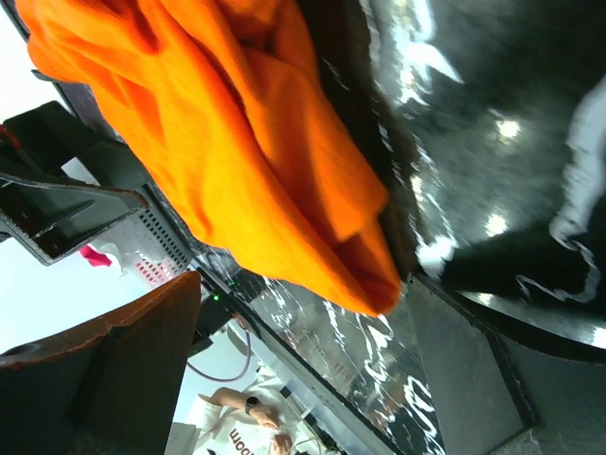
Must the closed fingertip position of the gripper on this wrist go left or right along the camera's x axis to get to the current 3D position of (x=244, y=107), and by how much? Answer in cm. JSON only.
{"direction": "left", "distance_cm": 1.8}

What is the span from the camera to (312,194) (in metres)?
0.124

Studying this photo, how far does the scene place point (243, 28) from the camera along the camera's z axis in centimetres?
9.9

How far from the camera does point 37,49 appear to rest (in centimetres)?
21.6

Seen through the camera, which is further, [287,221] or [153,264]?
[153,264]

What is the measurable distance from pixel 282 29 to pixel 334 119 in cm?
2.8

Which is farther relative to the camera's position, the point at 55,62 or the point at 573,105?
the point at 55,62

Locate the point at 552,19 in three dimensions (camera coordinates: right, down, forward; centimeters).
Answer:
(4.2, -3.6, 6.2)

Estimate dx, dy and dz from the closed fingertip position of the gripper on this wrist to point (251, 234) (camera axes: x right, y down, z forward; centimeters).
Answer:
(-2.4, -1.8, 2.3)

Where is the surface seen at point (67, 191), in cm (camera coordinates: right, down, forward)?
(-17.3, -2.9, 26.6)

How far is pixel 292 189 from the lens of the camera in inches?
4.94

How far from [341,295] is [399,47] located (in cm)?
9.3

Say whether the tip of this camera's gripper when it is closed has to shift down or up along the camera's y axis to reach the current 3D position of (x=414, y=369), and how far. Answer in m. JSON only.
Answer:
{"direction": "down", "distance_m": 0.061}

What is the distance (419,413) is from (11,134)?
379 millimetres

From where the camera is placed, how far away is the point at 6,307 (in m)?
0.748

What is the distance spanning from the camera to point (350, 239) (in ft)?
0.452

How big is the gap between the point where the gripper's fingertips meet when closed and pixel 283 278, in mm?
41

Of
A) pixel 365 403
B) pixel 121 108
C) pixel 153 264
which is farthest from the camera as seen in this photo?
pixel 153 264

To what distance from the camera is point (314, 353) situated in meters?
0.413

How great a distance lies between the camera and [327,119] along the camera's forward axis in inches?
4.22

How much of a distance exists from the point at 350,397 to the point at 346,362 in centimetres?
12.2

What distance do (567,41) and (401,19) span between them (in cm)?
3.4

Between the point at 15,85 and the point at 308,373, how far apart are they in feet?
1.862

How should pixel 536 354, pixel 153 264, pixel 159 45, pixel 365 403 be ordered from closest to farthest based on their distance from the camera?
pixel 536 354 < pixel 159 45 < pixel 365 403 < pixel 153 264

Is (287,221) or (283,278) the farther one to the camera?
(283,278)

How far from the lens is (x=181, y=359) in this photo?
0.412ft

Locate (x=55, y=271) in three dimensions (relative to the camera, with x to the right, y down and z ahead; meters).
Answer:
(-0.539, 0.086, 0.786)
